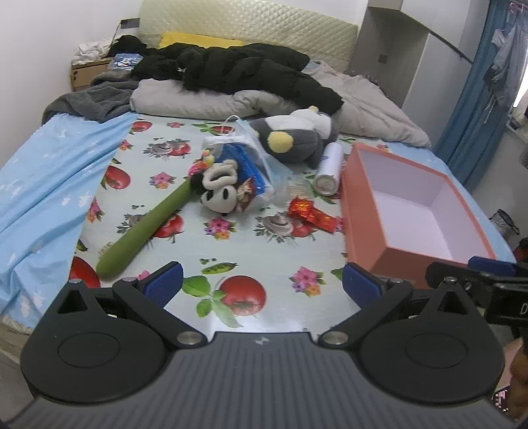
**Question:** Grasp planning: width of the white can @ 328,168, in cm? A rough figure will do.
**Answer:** 5 cm

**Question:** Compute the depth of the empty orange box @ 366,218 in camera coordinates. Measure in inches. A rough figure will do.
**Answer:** 15 in

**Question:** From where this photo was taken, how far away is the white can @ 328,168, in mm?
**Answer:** 560 mm

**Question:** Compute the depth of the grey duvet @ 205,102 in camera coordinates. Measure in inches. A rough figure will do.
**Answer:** 29 in

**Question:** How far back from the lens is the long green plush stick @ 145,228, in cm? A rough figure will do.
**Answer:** 37 cm

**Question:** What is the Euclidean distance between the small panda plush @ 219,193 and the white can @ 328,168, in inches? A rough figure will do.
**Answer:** 11 in

